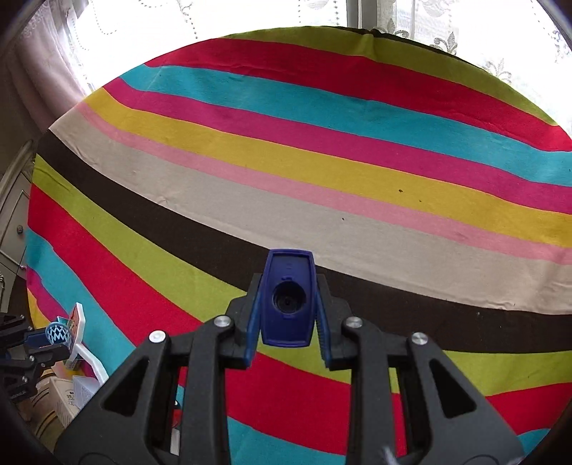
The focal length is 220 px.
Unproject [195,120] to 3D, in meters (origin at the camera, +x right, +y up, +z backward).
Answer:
(-0.143, 0.154, -0.289)

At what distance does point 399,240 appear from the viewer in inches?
7.33

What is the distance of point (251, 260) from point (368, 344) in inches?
5.68

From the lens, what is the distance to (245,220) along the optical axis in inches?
8.55

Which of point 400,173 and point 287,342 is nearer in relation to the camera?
point 287,342

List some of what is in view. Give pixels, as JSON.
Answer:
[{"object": "backboard", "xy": [77, 318]}]

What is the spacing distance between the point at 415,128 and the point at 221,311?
303mm

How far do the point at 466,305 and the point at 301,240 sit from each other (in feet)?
0.565

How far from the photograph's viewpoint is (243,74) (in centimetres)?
28.9

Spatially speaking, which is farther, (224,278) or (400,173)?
(400,173)

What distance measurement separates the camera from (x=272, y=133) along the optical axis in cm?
27.2

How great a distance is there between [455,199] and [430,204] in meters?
0.036

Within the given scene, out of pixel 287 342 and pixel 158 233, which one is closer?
pixel 287 342

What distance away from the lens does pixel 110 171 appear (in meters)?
0.263

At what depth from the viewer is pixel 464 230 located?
0.574 ft

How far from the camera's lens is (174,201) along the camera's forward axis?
0.241 metres

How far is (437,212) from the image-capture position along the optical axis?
0.627 feet

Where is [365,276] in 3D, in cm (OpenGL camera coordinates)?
(6.4, -4.6, -17.5)
